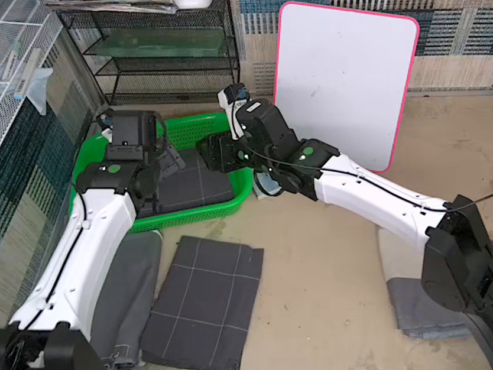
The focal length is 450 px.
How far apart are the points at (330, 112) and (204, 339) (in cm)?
53.7
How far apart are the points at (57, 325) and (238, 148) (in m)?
0.39
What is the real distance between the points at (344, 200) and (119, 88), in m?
0.77
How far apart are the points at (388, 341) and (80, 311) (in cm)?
58.8
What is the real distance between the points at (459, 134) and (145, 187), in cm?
83.7
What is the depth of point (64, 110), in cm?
109.8
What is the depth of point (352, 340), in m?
0.84
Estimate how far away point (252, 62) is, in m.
1.18
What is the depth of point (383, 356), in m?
0.82
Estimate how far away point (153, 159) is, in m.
0.74
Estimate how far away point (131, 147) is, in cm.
62.3
